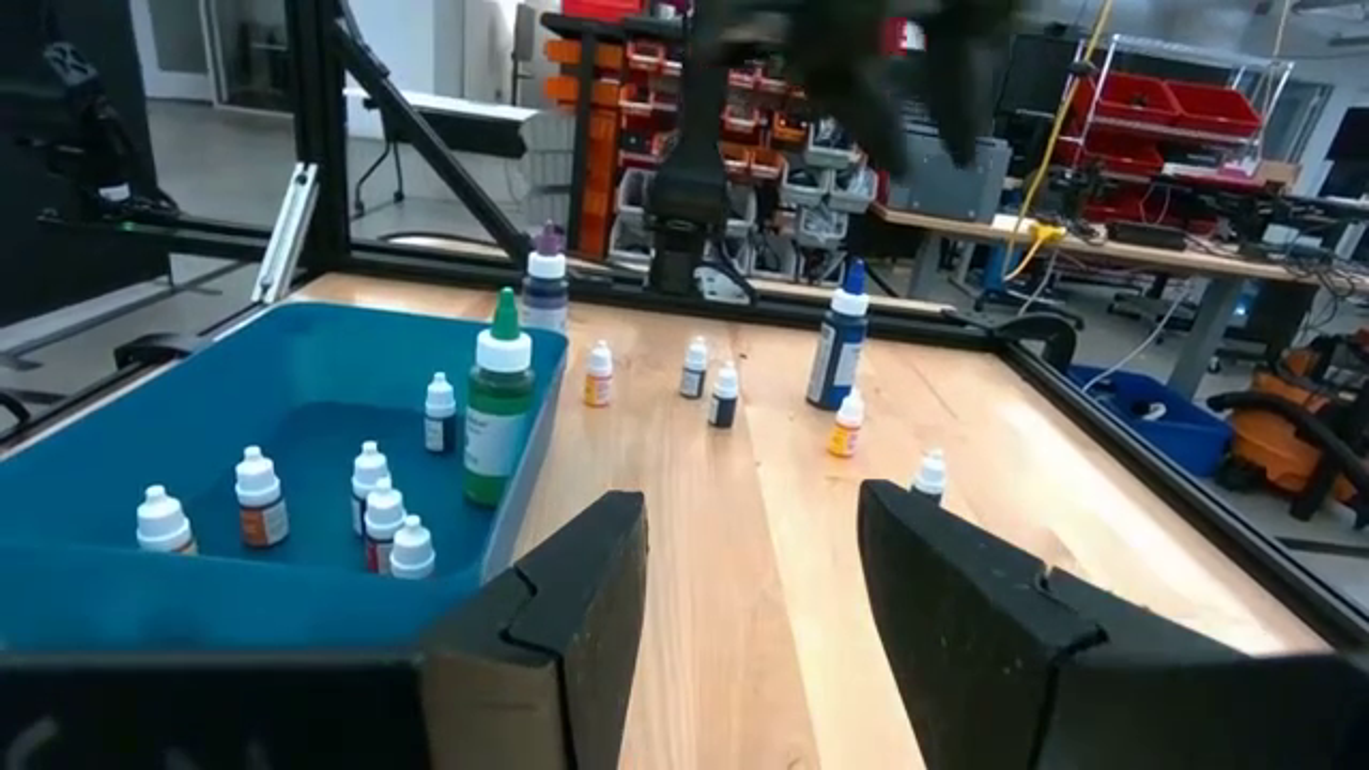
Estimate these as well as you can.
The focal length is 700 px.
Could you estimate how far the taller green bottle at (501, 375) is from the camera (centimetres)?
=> 34.5
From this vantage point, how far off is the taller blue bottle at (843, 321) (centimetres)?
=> 52.9
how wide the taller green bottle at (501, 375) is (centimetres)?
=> 3.1
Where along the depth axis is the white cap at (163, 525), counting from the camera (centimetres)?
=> 26.7
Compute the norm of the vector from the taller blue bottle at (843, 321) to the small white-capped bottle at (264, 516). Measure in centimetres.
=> 39.4
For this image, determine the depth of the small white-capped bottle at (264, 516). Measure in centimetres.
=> 31.4
